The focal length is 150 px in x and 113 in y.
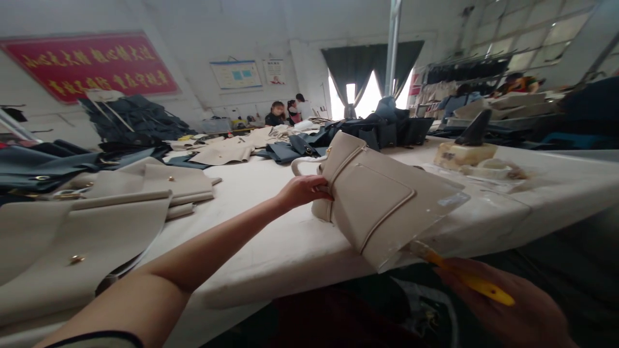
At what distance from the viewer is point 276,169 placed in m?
0.806

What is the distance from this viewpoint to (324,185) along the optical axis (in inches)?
12.19

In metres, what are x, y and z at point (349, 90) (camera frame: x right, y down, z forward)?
(1.584, -4.876, 6.590)

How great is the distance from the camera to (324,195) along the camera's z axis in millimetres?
309

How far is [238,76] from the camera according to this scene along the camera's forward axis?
515.3 cm

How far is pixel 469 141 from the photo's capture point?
509 millimetres

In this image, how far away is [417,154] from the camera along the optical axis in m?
0.787

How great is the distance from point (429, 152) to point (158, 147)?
1414 millimetres

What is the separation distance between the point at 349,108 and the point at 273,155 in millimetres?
7193

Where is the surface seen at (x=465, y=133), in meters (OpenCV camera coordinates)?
(0.513, -0.191, 0.518)

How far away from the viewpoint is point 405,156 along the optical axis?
0.784 meters

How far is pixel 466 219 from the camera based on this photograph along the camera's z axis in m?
0.340

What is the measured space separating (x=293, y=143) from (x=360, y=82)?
752.2cm

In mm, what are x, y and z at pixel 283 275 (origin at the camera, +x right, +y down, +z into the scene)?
(-54, 247, 287)

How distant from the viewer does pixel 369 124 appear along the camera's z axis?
2.815 ft

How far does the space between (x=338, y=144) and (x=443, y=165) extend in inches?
21.03
